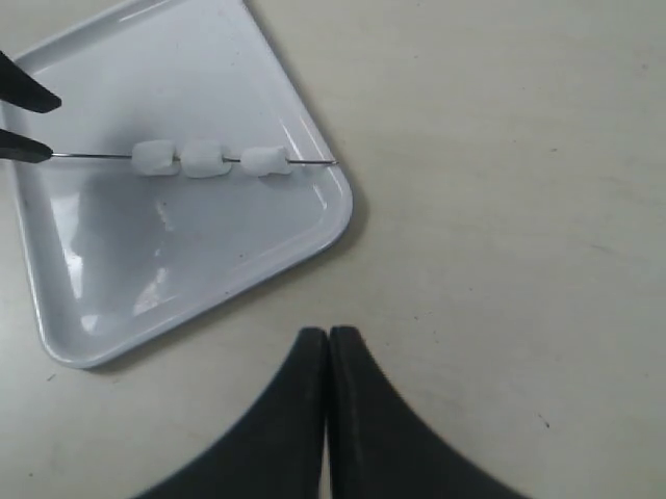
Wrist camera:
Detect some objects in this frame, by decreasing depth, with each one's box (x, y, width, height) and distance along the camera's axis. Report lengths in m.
white marshmallow: [131, 140, 49, 36]; 0.328 m
white marshmallow: [180, 140, 52, 39]; 0.320 m
white marshmallow: [240, 147, 53, 30]; 0.307 m

